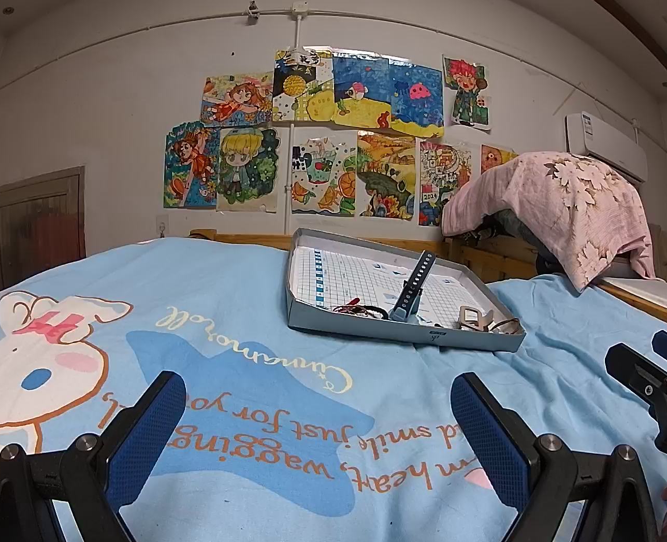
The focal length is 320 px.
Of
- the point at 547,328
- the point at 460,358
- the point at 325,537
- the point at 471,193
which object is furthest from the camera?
the point at 471,193

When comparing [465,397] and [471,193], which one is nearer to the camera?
[465,397]

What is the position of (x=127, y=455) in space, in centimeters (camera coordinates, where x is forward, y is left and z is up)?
(5.9, 5.2, -4.7)

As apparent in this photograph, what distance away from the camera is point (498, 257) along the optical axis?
1.00 meters

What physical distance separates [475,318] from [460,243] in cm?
86.2

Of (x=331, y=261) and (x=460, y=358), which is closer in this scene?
(x=460, y=358)

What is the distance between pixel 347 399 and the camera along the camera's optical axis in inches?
10.58

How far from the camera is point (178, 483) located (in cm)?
12.4

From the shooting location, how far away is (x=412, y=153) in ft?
4.20

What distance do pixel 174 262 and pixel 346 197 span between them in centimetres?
96.9

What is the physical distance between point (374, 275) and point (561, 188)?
0.57 m

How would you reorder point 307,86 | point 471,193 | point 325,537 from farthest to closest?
point 307,86, point 471,193, point 325,537

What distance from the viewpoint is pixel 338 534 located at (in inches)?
4.91

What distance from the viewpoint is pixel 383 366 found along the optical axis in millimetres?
330

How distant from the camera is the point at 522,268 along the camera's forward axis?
2.887 feet

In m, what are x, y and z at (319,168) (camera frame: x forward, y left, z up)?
(1.257, 0.055, 0.419)

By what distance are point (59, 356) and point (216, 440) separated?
0.450ft

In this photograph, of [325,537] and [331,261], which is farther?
[331,261]

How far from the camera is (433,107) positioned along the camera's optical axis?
4.088 ft

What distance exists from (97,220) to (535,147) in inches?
86.21

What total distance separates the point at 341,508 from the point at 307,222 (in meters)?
1.20

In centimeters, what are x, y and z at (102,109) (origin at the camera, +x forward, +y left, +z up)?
(108.3, 108.5, 79.1)

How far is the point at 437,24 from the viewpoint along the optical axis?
3.797 feet
